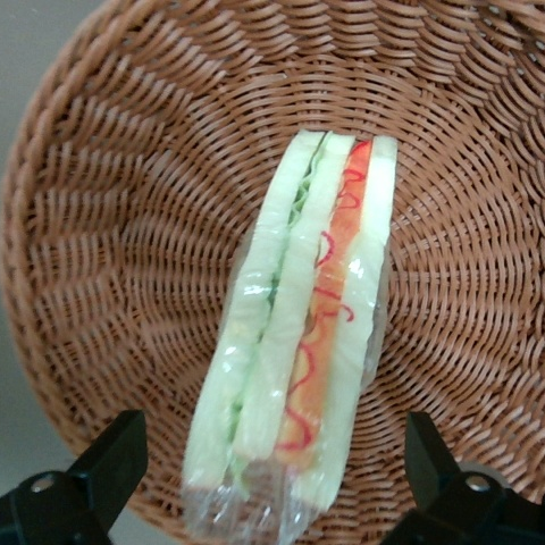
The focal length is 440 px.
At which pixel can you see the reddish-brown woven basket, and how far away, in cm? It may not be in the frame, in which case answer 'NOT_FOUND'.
(536, 227), 22 centimeters
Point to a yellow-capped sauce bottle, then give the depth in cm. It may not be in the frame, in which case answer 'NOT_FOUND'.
NOT_FOUND
